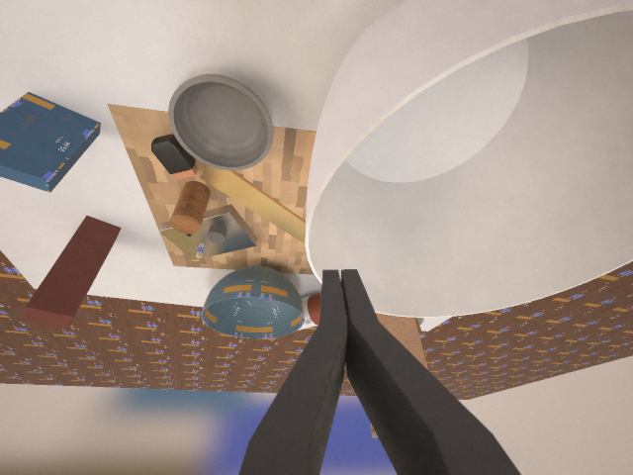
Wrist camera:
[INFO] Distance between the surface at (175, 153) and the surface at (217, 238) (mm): 122
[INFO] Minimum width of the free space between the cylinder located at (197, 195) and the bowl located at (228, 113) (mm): 53
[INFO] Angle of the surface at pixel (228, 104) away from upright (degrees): 90
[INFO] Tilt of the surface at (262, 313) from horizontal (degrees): 62
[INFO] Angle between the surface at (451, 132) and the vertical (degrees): 90
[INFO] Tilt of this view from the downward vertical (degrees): 51
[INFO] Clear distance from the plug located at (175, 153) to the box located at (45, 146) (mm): 48
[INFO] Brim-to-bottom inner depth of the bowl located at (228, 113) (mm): 22
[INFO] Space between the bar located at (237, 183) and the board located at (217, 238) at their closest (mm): 13
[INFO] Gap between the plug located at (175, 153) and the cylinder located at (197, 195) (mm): 15
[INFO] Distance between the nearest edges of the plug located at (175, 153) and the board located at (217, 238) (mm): 62
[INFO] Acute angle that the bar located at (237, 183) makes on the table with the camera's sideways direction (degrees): 48
